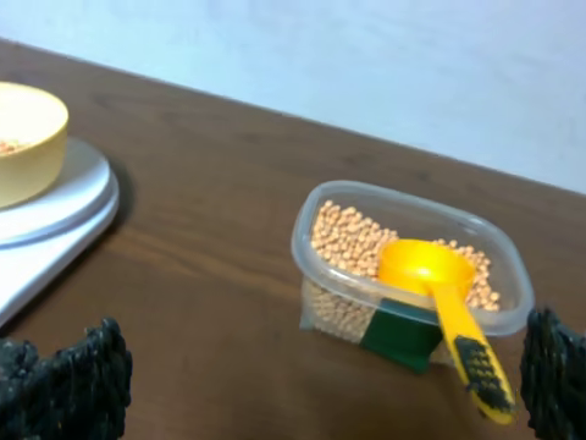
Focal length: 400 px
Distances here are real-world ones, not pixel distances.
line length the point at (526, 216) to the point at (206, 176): 37.7 centimeters
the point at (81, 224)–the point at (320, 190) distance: 17.7 centimeters
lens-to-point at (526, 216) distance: 46.0 centimeters
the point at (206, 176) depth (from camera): 42.3 centimeters
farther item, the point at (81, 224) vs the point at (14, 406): the point at (81, 224)
